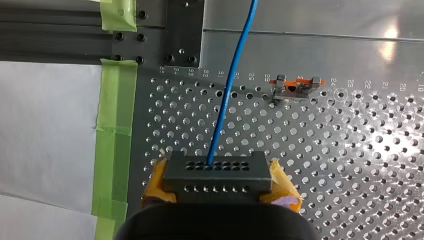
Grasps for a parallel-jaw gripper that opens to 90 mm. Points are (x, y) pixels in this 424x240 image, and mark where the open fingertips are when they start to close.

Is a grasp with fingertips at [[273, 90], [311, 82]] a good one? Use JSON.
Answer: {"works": false, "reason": "too_narrow"}

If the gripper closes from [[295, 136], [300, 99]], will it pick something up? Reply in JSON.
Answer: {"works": false, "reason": "misses"}

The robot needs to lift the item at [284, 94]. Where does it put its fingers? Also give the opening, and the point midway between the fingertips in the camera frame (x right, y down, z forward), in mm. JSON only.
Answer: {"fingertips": [[289, 105], [294, 67]], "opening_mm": 31, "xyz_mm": [65, -34, 248]}

